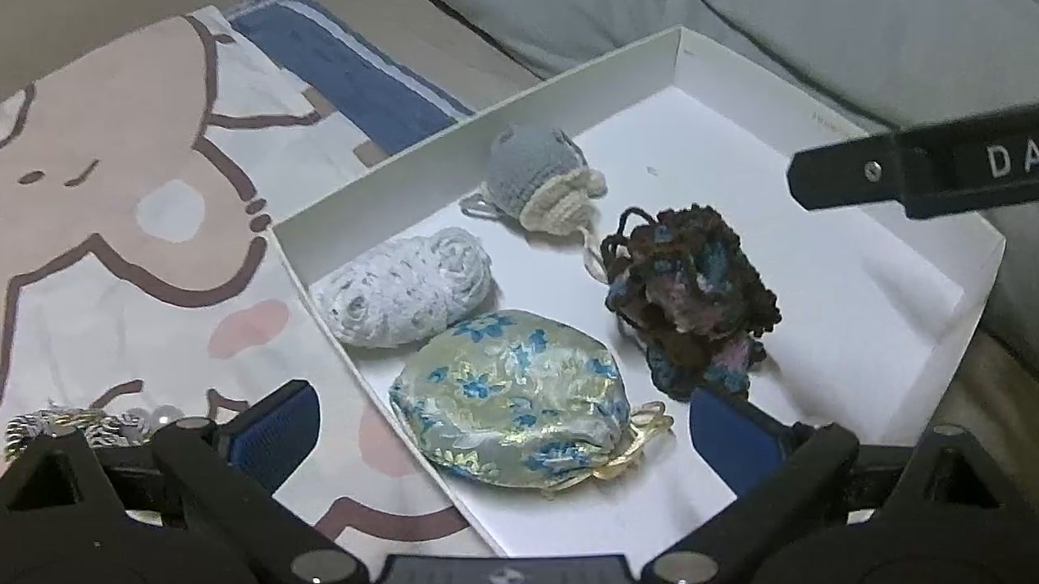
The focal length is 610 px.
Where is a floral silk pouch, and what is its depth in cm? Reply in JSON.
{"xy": [514, 405], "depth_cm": 23.3}
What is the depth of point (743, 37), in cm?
39.7
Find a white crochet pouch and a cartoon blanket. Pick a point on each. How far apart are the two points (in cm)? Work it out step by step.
White crochet pouch: pixel (407, 288), depth ≈ 26.9 cm
Cartoon blanket: pixel (79, 172), depth ≈ 36.9 cm
Offset in the image plane ≈ 27.9 cm
Depth offset = 36.9 − 26.9 = 10.0 cm
Straight-line distance = √(offset in the image plane² + depth offset²) = √(27.9² + 10.0²) = 29.6 cm
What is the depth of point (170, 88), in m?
0.421
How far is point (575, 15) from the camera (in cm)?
45.5
